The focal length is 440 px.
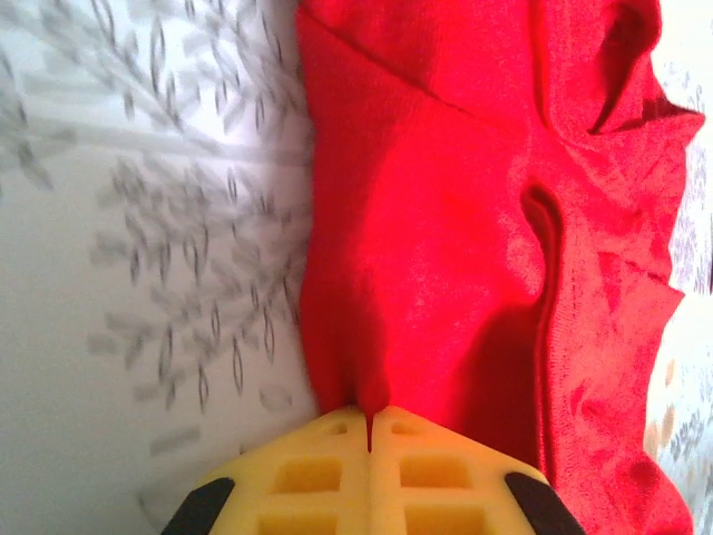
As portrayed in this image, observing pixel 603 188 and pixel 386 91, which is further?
pixel 603 188

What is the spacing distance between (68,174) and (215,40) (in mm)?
31

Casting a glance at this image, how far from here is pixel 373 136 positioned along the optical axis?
0.079 m

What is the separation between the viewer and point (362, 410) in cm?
8.5

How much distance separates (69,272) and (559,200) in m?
0.128

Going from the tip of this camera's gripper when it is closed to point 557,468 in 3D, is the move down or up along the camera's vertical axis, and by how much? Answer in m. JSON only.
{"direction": "down", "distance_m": 0.022}

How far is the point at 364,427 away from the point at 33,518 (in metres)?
0.050

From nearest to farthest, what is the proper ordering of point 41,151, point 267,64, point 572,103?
point 41,151, point 267,64, point 572,103

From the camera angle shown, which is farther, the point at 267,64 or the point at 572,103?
the point at 572,103

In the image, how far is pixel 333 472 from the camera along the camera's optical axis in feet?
0.232

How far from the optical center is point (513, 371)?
117mm

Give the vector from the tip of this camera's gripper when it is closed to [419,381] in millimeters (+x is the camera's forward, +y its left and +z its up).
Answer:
(1, -11, 9)

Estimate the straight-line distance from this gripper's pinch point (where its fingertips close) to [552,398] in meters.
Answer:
0.055

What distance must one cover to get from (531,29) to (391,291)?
100mm

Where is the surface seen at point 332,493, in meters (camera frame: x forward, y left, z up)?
(0.060, 0.004, -0.031)

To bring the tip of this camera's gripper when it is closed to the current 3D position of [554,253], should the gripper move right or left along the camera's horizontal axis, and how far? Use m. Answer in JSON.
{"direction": "right", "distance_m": 0.056}

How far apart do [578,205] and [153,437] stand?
14.0 cm

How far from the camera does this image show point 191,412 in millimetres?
72

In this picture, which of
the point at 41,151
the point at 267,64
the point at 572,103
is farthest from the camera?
the point at 572,103

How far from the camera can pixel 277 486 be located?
2.64 inches

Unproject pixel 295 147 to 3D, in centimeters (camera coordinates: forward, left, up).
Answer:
(8.2, 1.2, 2.3)

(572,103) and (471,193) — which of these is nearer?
(471,193)

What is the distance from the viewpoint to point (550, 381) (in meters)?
0.117

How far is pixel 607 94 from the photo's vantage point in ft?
0.535

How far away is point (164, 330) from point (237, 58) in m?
0.047

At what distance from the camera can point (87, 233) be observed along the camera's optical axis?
0.198 ft

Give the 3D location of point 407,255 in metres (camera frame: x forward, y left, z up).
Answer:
(0.086, -0.009, 0.002)
